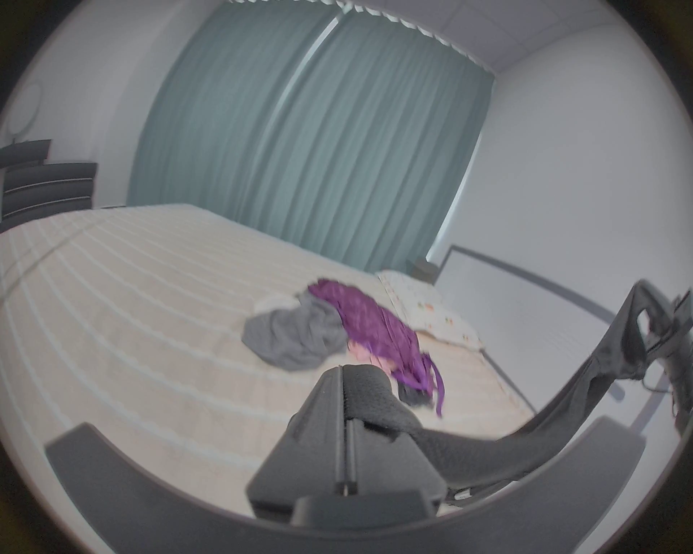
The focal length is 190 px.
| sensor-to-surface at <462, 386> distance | 0.48 m |
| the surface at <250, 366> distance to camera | 0.30 m |
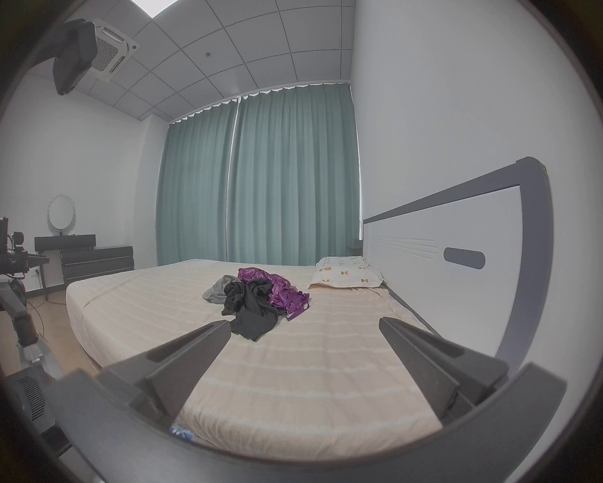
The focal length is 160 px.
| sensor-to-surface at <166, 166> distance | 2.22 m |
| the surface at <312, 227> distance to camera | 1.88 m |
